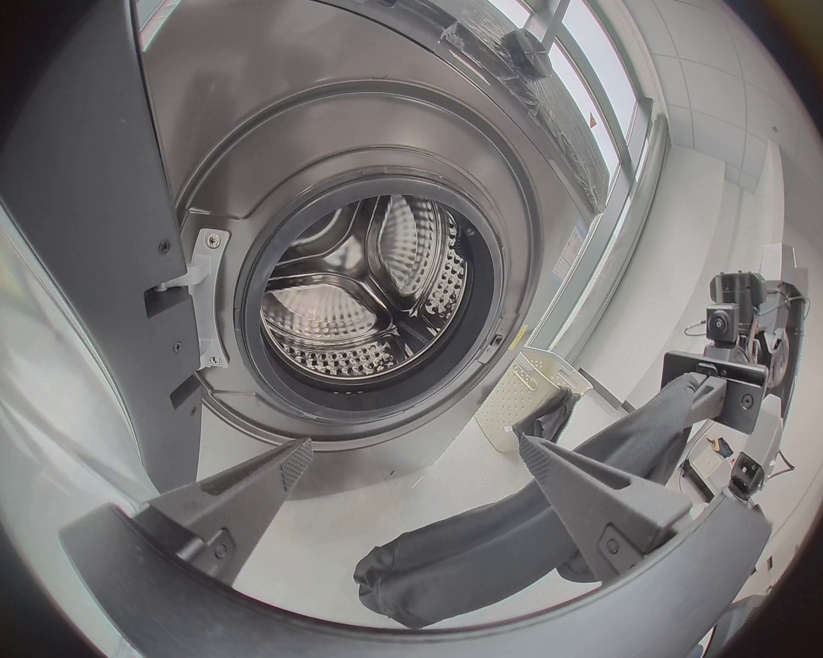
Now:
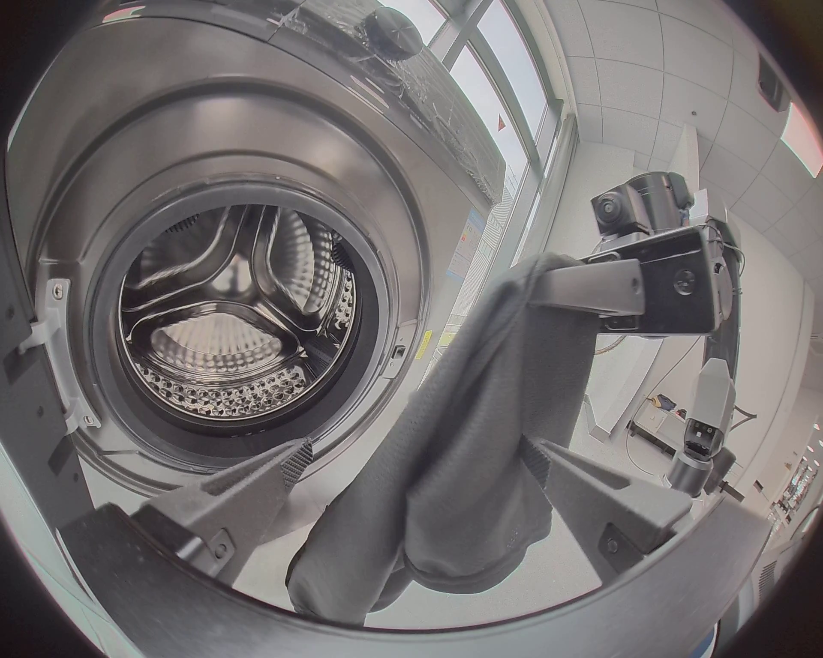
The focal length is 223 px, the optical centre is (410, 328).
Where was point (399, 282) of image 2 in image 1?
[511, 277]
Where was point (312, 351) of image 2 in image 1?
[405, 329]
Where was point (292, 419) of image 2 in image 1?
[389, 385]
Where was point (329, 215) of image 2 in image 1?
[473, 213]
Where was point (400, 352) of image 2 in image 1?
[498, 341]
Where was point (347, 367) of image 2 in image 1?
[448, 346]
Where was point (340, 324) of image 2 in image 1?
[433, 308]
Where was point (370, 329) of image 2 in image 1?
[479, 316]
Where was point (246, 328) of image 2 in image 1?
[346, 301]
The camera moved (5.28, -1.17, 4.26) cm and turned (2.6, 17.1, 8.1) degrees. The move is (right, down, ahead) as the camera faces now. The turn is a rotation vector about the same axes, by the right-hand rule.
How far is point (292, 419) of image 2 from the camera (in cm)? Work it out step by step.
In image 1: (389, 385)
Lens distortion: too large to triangulate
Depth ≈ 30.2 cm
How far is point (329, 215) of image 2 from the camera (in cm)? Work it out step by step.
In image 1: (473, 213)
Lens distortion: too large to triangulate
Depth ≈ 17.4 cm
